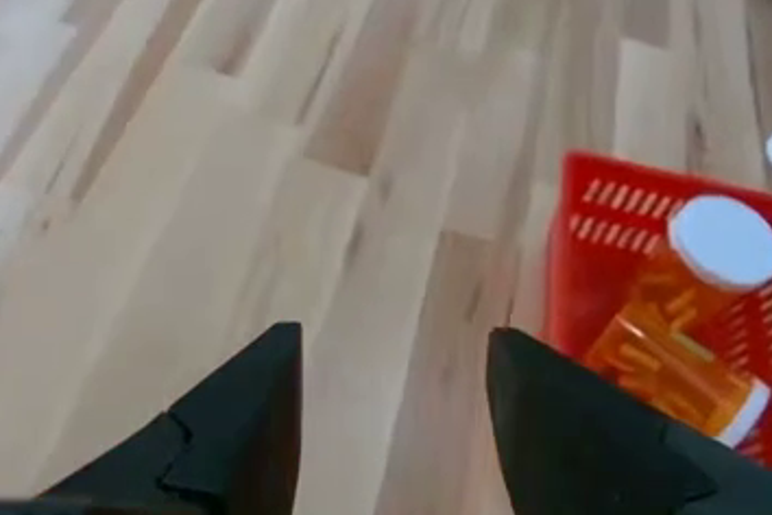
How wide must the gripper open to fit around the white cap at x=725, y=245 in inches?
Answer:
1.8 inches
